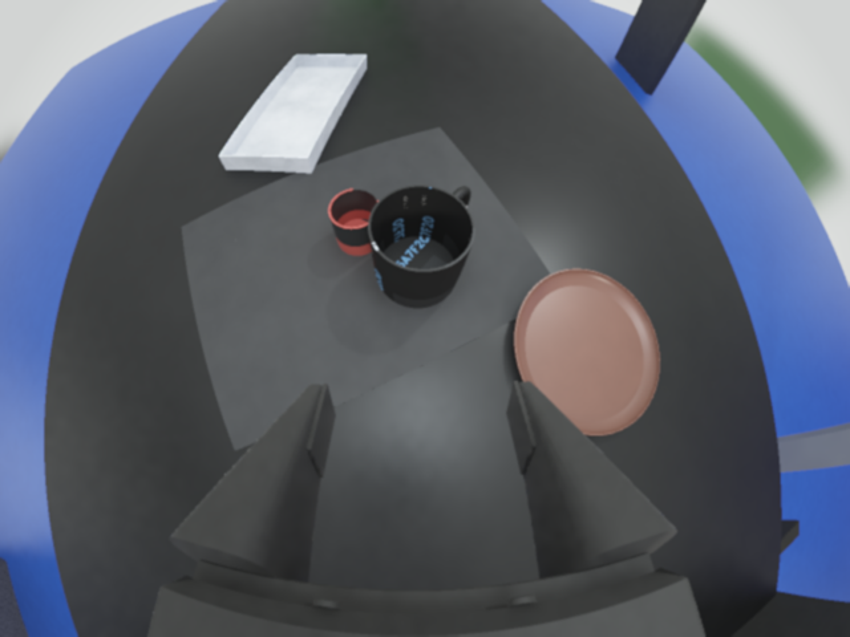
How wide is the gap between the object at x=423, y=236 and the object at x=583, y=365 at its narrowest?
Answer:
6.7 centimetres
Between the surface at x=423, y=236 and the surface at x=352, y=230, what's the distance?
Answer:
8.5 centimetres
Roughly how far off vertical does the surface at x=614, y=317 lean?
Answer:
90°
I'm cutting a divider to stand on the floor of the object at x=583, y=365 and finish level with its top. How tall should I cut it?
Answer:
1.2 centimetres
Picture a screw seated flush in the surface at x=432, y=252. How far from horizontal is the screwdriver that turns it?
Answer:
90°
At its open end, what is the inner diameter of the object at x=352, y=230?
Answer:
4.6 centimetres
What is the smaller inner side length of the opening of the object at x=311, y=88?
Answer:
12.7 centimetres
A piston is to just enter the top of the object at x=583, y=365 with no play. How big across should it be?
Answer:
17.4 centimetres
